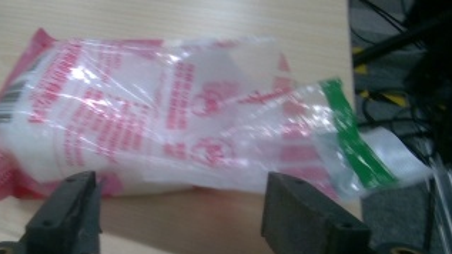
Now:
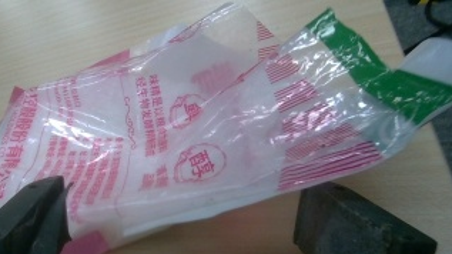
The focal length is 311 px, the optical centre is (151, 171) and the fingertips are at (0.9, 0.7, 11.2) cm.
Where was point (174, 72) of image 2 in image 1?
[206, 69]
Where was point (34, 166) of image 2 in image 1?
[72, 105]
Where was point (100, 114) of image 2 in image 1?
[134, 81]
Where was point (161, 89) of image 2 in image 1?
[193, 78]
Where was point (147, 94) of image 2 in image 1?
[180, 78]
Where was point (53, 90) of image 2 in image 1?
[97, 48]
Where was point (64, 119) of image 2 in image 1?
[101, 74]
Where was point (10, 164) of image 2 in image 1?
[50, 97]
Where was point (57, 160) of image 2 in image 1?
[91, 107]
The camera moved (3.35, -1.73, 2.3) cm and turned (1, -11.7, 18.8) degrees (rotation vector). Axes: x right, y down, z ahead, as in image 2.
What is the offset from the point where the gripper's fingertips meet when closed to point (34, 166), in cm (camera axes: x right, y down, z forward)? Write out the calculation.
In image 1: (72, 105)
Lens distortion: small
Without the rotation = (72, 105) rotated by (-1, 11.7, -18.8) degrees = (121, 131)
Disparity in x = 121 - 34 = 87 px
Pixels from centre = 121 - 151 = -30 px
Depth = (focal length * move right - pixels from centre * move ahead) / disparity = (311 * 3.35 - (-30) * 2.3) / 87 = (1041.85 - (-69)) / 87 = 1110.85 / 87 = 12.8 cm
Right of the camera = (x - centre x) * depth / focal length = (34 - 151) * 12.8 / 311 = -4.8 cm
Down from the camera = (y - centre y) * depth / focal length = (166 - 171) * 12.8 / 311 = -0.2 cm
Offset = (right, down, depth) - fingertips = (-4.8, -0.2, 12.8) - (0.9, 0.7, 11.2) = (-5.7, -0.9, 1.6) cm
Between the fingers? no
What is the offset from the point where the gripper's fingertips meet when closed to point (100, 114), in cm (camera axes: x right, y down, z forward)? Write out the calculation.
In image 1: (134, 81)
Lens distortion: small
Without the rotation = (134, 81) rotated by (-1, 11.7, -18.8) degrees = (169, 87)
Disparity in x = 169 - 100 = 69 px
Pixels from centre = 169 - 151 = 18 px
Depth = (focal length * move right - pixels from centre * move ahead) / disparity = (311 * 3.35 - 18 * 2.3) / 69 = (1041.85 - 41.4) / 69 = 1000.45 / 69 = 14.5 cm
Right of the camera = (x - centre x) * depth / focal length = (100 - 151) * 14.5 / 311 = -2.4 cm
Down from the camera = (y - centre y) * depth / focal length = (114 - 171) * 14.5 / 311 = -2.7 cm
Offset = (right, down, depth) - fingertips = (-2.4, -2.7, 14.5) - (0.9, 0.7, 11.2) = (-3.3, -3.4, 3.3) cm
Between the fingers? no
